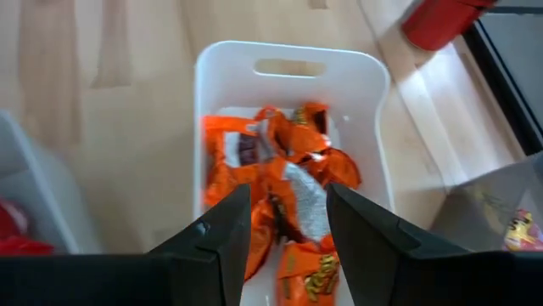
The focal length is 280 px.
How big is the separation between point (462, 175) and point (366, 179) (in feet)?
0.47

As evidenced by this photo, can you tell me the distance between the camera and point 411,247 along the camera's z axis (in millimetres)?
62

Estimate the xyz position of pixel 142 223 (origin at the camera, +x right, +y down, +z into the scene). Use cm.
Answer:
(-9.6, 5.4, 20.8)

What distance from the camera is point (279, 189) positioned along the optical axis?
19.2 centimetres

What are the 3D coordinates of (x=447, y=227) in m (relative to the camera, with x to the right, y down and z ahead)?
(0.154, 0.066, 0.238)

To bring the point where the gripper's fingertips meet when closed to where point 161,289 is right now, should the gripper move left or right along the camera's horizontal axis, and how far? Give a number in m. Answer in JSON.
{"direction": "left", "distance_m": 0.025}

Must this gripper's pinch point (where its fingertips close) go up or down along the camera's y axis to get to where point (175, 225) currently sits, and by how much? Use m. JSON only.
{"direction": "down", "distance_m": 0.038}

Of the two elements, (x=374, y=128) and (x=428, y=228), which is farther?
(x=428, y=228)

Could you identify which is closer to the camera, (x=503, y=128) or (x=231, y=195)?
(x=231, y=195)

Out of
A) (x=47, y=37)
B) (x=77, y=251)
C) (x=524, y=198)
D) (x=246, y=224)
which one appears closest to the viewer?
(x=246, y=224)

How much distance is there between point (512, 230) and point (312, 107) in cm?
20.4

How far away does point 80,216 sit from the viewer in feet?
0.60

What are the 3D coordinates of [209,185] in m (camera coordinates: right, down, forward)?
(-0.043, 0.024, 0.199)

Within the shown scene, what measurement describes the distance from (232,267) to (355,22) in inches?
13.19

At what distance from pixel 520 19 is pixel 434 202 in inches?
12.46

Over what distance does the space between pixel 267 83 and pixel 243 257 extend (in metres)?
0.16

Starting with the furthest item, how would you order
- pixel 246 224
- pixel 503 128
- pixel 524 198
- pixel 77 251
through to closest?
1. pixel 503 128
2. pixel 524 198
3. pixel 77 251
4. pixel 246 224

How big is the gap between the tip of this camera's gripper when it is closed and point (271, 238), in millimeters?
95

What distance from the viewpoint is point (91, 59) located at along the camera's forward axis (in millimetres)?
241

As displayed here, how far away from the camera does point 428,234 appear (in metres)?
0.07

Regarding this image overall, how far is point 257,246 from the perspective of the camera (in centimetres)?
19.1

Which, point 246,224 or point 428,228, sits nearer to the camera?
point 246,224

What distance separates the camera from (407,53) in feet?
1.08

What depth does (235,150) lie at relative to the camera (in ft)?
0.71

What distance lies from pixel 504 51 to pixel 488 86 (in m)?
0.05

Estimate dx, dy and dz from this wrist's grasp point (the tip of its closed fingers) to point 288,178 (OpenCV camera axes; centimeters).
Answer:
(0.1, -0.1, 7.6)

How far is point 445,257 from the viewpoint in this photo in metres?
0.05
